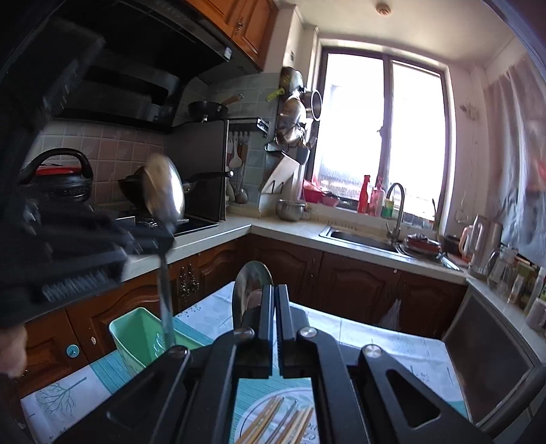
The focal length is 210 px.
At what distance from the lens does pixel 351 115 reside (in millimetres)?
1487

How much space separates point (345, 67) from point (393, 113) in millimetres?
606

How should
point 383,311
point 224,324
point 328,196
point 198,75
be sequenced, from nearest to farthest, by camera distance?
point 224,324 → point 383,311 → point 198,75 → point 328,196

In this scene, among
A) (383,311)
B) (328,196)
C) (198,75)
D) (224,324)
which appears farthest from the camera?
(328,196)

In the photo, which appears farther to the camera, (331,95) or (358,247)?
(331,95)

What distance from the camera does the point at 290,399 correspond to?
0.222m

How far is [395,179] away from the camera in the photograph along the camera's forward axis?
1.431 meters

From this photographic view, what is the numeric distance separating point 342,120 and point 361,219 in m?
0.856

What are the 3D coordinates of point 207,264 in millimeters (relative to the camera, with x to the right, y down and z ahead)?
(-235, 151, 719)

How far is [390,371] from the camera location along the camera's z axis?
52 mm

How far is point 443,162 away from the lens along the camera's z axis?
1.264 m

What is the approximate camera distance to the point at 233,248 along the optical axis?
33.70 inches

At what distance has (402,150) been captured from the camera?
1.384m

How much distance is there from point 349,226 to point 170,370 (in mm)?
1345

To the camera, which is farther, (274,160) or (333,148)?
(333,148)

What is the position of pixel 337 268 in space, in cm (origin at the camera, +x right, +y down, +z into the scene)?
(25.7, 18.3, 79.6)

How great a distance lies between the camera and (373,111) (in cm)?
142.0

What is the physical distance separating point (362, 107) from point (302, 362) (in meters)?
1.858

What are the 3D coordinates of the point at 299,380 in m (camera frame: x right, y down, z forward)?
(0.042, 0.249, 0.261)

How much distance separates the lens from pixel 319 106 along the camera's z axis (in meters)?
1.296

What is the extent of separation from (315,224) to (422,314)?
2.552ft

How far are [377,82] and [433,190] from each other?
40.25 inches

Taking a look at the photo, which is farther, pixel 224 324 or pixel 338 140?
pixel 338 140
